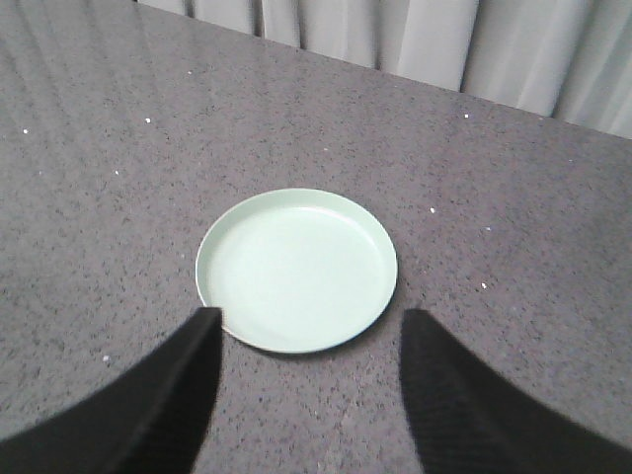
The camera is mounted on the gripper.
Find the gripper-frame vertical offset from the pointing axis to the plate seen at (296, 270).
Down 141 mm
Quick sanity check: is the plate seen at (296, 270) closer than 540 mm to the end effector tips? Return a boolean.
True
